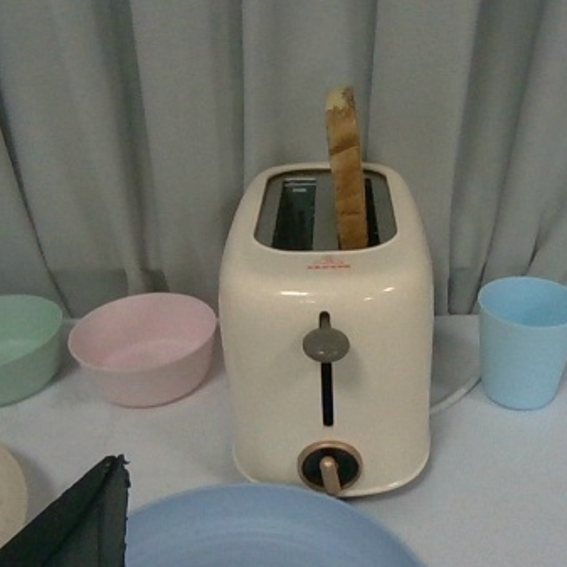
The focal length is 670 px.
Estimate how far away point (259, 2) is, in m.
0.46
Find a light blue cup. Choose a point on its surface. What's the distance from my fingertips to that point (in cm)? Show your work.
Where the fingertips would meet: pixel (373, 459), depth: about 10.0 cm
Light blue cup: pixel (527, 367), depth: about 48.5 cm
Forward = object depth - fingertip depth = 48.5 - 10.0 = 38.5 cm
Right of the fingertips: about 14.2 cm
Down from the fingertips: about 2.0 cm
Total distance = sqrt(forward^2 + right^2 + down^2) = sqrt(38.5^2 + 14.2^2 + 2.0^2) = 41.1 cm
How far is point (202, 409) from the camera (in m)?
0.52
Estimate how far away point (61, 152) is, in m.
0.54
